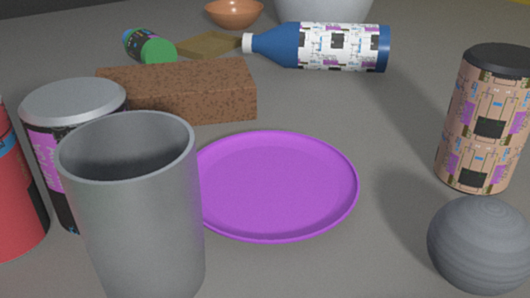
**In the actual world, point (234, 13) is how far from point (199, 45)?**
156 mm

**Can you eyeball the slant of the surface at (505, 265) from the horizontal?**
64°

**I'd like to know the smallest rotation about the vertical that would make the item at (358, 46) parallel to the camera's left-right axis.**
8°

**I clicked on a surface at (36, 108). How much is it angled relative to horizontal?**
0°

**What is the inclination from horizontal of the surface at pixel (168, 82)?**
0°

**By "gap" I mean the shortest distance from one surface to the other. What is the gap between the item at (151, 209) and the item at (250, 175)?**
14 mm

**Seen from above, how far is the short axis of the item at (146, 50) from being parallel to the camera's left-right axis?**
39°

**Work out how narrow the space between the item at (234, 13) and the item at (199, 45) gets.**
25 mm

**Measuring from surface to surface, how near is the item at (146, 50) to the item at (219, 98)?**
54 mm

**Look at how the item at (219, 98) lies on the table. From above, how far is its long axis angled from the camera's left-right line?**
12°

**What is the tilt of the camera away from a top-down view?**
56°

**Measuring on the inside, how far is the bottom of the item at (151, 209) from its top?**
110 mm

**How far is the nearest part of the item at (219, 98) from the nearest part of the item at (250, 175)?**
44 mm

